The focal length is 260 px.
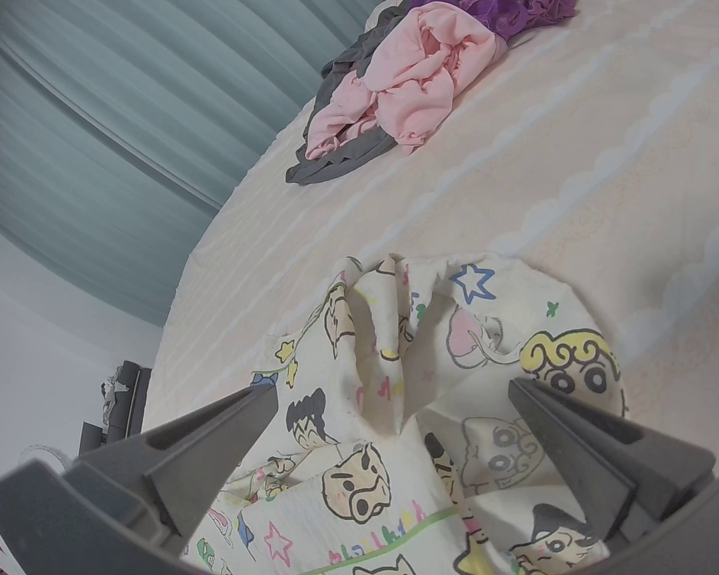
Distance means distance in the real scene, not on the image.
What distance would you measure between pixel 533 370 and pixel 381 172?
0.754 ft

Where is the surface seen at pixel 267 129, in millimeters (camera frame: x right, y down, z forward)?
(-548, -880, 1273)

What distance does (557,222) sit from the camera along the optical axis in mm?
110

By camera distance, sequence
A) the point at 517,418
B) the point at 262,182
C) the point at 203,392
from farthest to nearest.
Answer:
1. the point at 262,182
2. the point at 203,392
3. the point at 517,418

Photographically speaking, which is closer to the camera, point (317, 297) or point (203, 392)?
point (317, 297)

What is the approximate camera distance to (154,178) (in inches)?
50.95

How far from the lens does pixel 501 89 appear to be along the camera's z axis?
174mm

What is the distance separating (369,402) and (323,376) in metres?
0.038

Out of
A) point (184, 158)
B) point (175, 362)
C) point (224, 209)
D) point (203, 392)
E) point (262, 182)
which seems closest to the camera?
point (203, 392)

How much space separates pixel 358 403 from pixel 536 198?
146 millimetres

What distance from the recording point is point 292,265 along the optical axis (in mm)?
308

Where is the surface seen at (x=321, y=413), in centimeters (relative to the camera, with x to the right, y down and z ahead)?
(-2.1, 6.8, 13.3)

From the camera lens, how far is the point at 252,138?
1292 millimetres

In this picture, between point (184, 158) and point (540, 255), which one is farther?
point (184, 158)

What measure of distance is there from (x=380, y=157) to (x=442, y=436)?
274 millimetres

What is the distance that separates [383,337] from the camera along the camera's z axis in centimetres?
12.6

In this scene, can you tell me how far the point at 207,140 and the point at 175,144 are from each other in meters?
0.207

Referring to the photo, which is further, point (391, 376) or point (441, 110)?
point (441, 110)

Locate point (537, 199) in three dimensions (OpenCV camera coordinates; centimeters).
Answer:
(10.3, -4.9, 12.3)

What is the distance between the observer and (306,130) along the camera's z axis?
1.464 feet

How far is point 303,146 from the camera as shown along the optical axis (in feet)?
1.472

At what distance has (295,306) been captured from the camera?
263 millimetres

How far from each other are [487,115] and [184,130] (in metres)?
1.660
